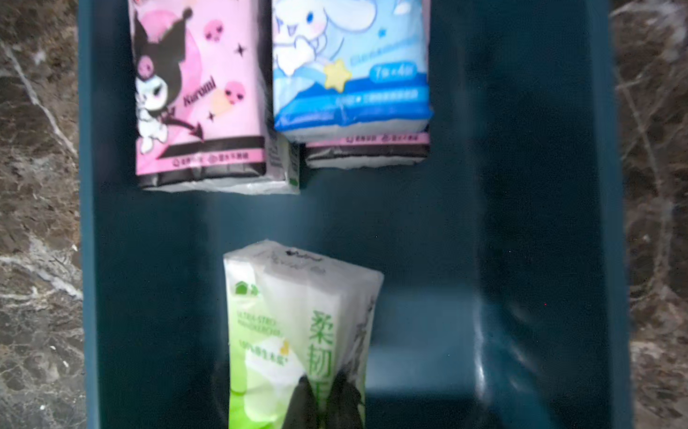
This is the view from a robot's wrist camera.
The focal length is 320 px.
**Is the separation between the spot at pixel [139, 40] and the camera under 18 cm? Answer yes or no.**
yes

**Is the distance from the camera to the spot at pixel [552, 402] smaller than the distance from the camera to the spot at pixel [277, 219]? Answer yes or no.**
yes

**Tell me how far into the scene the spot at pixel [97, 356] sits, measured from the camera. Reply in plain English.**
The camera's distance to the spot at pixel [97, 356] comes out to 10.2 cm.

**If you measured straight from the spot at pixel [139, 40] to the spot at pixel [590, 282] with a ruler, what would you get? Reply in plain English.**
distance from the spot at pixel [139, 40] to the spot at pixel [590, 282] is roughly 16.9 cm

**Which has more distance from the camera: the spot at pixel [590, 282] or the spot at pixel [460, 63]? Reply in plain English.**
Of the spot at pixel [460, 63] and the spot at pixel [590, 282], the one farther from the camera is the spot at pixel [460, 63].

**Compute the depth of the spot at pixel [142, 272] in camera coordinates. Reply in plain English.**
The spot at pixel [142, 272] is at a depth of 12.1 cm.

**how far apart the spot at pixel [460, 63] and the spot at pixel [277, 219]
Reply in plain English.**
The spot at pixel [277, 219] lies at a distance from the spot at pixel [460, 63] of about 11.4 cm.

**What's the spatial distance between the spot at pixel [97, 356] and the spot at pixel [552, 402]? Reply in plain English.**
Going straight from the spot at pixel [97, 356] to the spot at pixel [552, 402] covers 16.4 cm.

